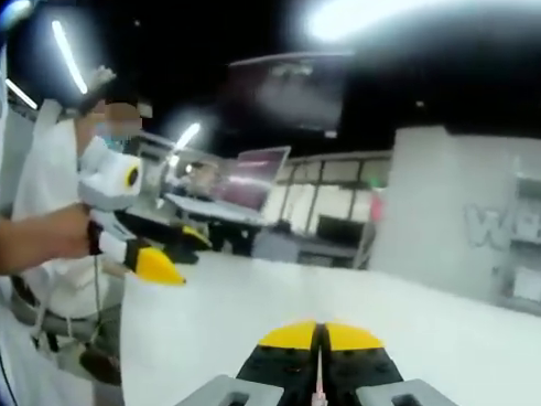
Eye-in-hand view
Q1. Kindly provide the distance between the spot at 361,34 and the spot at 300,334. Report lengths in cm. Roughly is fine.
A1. 264 centimeters

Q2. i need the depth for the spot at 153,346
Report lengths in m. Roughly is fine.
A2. 0.18 meters

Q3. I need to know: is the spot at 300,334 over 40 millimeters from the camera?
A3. yes

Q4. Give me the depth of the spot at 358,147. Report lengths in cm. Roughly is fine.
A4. 396 centimeters

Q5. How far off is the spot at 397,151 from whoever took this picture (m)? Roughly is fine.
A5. 2.83 meters

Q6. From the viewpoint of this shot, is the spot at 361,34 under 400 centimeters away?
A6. yes

